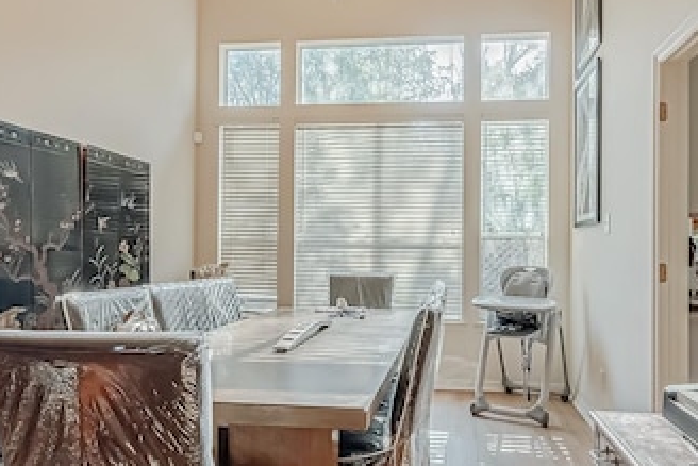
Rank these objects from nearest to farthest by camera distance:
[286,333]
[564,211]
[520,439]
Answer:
[286,333] < [520,439] < [564,211]

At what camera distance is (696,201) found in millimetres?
3732

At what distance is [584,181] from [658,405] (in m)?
2.23

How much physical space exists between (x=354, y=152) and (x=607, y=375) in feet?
9.54

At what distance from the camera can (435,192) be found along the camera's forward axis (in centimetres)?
570

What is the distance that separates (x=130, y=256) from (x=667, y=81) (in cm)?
360

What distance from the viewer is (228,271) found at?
5.83 meters

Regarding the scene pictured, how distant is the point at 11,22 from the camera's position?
3.47 meters

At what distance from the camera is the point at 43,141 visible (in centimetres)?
365

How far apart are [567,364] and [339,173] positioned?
257 cm

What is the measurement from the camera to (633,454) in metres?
1.30

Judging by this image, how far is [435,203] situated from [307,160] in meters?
1.23

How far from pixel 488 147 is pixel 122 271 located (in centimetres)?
324

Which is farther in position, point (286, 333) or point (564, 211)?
point (564, 211)

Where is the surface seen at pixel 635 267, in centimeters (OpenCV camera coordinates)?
(147, 18, 331)

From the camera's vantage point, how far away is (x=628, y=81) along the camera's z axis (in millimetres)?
3553

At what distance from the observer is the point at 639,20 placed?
3.35 meters

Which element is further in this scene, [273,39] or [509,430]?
[273,39]

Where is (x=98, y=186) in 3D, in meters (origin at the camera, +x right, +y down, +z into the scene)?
(-1.69, -0.31, 4.24)

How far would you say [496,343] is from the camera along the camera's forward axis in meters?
5.38

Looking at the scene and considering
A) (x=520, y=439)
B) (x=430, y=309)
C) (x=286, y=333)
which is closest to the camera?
(x=430, y=309)

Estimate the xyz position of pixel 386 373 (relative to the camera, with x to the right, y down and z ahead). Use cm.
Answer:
(13, 50, 222)
